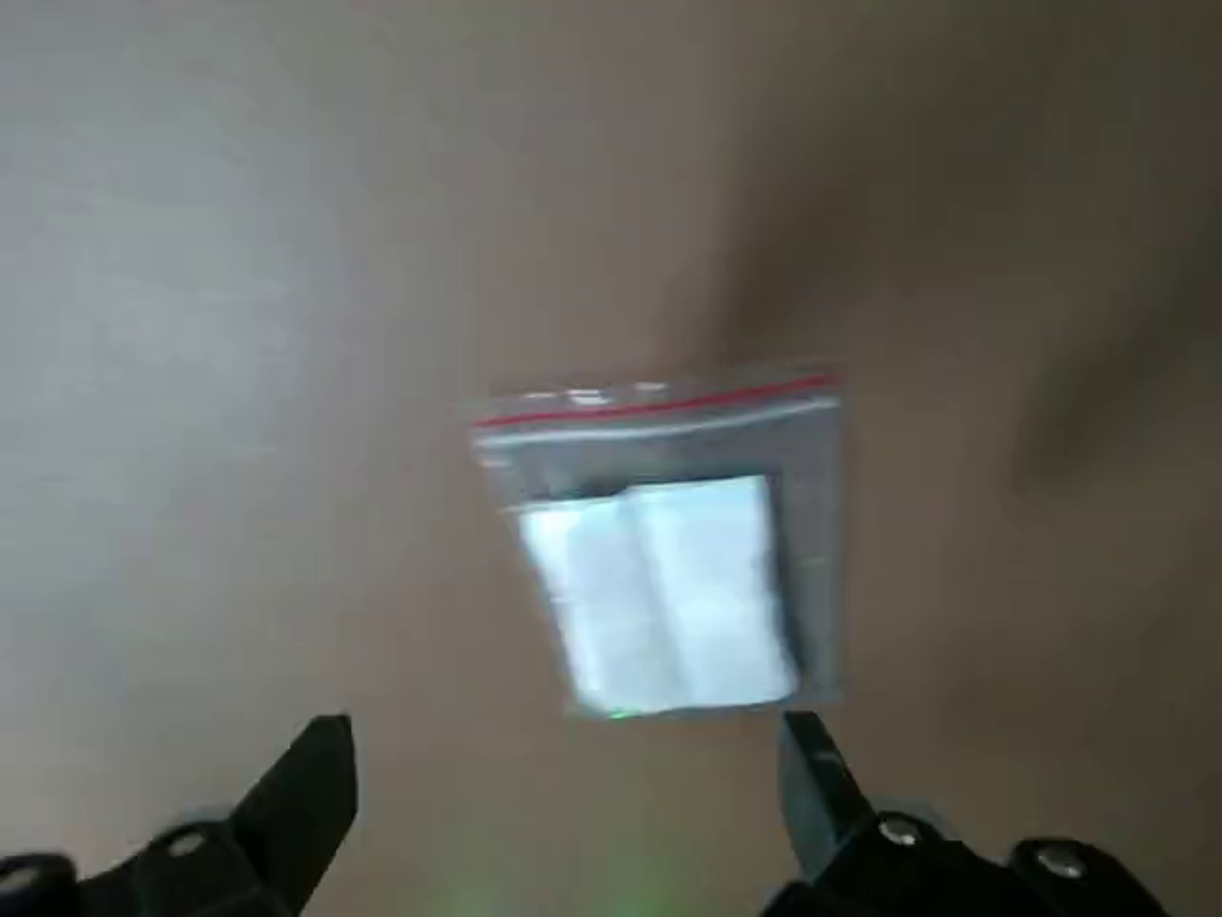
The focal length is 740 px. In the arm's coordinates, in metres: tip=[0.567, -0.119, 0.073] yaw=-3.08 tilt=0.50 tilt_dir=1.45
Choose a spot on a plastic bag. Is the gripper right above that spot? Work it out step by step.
Plastic bag: pixel (673, 507)
Where the gripper would land: (606, 523)
Gap right in the picture ≈ 0.018 m
Gap up in the picture ≈ 0.007 m
Picture right, in the arm's axes = (cos(yaw), sin(yaw)) = (cos(-3.08), sin(-3.08)) = (-0.998, -0.062)
Picture up, in the arm's axes = (-sin(yaw), cos(yaw)) = (0.062, -0.998)
Move = gap right × picture right + gap up × picture up = 0.018 × (-0.998, -0.062) + 0.007 × (0.062, -0.998) = (-0.018, -0.008) m
New position = tip + move = (0.567, -0.119) + (-0.018, -0.008) = (0.549, -0.127) m
Length of the move = √((-0.018)² + (-0.008)²) = 0.01970 m
Lined up (within 0.02 m)? 0.01970 < 0.02, so yes
